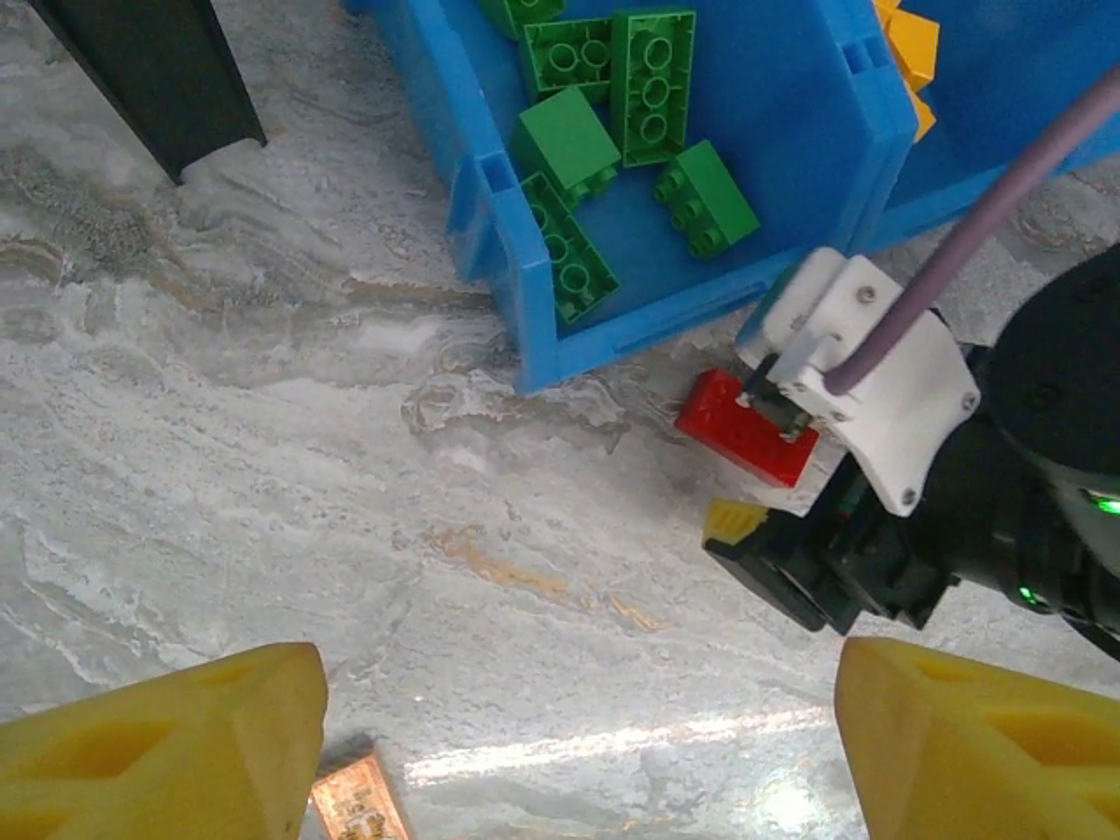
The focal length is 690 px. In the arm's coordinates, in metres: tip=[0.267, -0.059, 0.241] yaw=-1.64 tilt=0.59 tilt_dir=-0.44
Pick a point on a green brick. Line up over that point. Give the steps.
Green brick: pixel (562, 140)
Going straight down, the gripper lands at: (461, 545)
Gap right in the image ≈ 0.039 m
Gap up in the image ≈ 0.178 m
Image right, in the arm's axes = (cos(yaw), sin(yaw)) = (cos(-1.64), sin(-1.64)) = (-0.069, -0.998)
Image up, in the arm's axes = (-sin(yaw), cos(yaw)) = (0.998, -0.069)
Move = gap right × image right + gap up × image up = 0.039 × (-0.069, -0.998) + 0.178 × (0.998, -0.069) = (0.175, -0.051) m
Goal = tip + move = (0.267, -0.059) + (0.175, -0.051) = (0.442, -0.110) m
Distance to move = √(0.175² + (-0.051)²) = 0.182 m
Lined up before moving (within 0.02 m)? 0.182 ≥ 0.02, so no
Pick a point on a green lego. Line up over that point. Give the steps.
Green lego: pixel (709, 209)
Going straight down, the gripper lands at: (461, 545)
Gap right in the image ≈ 0.109 m
Gap up in the image ≈ 0.154 m
Image right, in the arm's axes = (cos(yaw), sin(yaw)) = (cos(-1.64), sin(-1.64)) = (-0.069, -0.998)
Image up, in the arm's axes = (-sin(yaw), cos(yaw)) = (0.998, -0.069)
Move = gap right × image right + gap up × image up = 0.109 × (-0.069, -0.998) + 0.154 × (0.998, -0.069) = (0.146, -0.119) m
Goal = tip + move = (0.267, -0.059) + (0.146, -0.119) = (0.413, -0.178) m
Distance to move = √(0.146² + (-0.119)²) = 0.188 m
Lined up before moving (within 0.02 m)? 0.188 ≥ 0.02, so no
